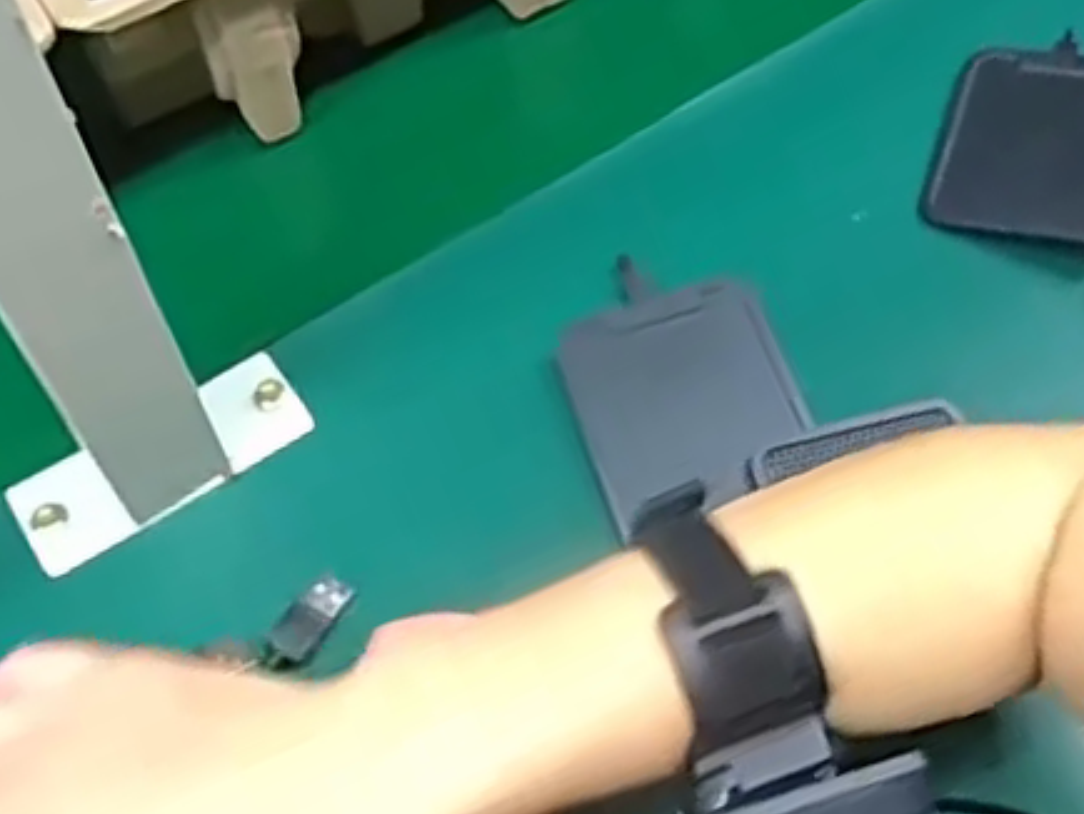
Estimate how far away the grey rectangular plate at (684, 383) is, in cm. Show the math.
Opposite edges: (627, 260), (722, 504)
Real size ≈ 9.5 cm
Apparent size = √((722 - 627)² + (504 - 260)²) = 262 px
Focal length ≈ 1390 px
Distance from the camera = focal length × real size / apparent size = 1390 × 9.5 / 262 = 50.4 cm
